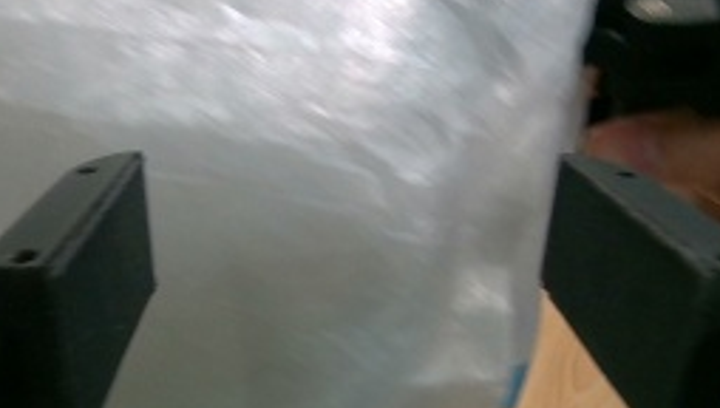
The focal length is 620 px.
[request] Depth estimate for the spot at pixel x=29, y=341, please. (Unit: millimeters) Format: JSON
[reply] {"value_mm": 65}
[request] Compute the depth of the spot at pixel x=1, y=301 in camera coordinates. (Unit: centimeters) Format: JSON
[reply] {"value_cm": 6.3}
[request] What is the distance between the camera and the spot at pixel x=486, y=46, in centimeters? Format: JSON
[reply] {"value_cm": 14.4}
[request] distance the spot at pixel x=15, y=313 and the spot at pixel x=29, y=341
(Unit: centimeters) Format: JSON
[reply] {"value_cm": 0.4}
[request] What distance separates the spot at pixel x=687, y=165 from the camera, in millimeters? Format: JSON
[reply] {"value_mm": 148}
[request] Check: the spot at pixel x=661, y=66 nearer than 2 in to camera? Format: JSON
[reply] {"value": false}
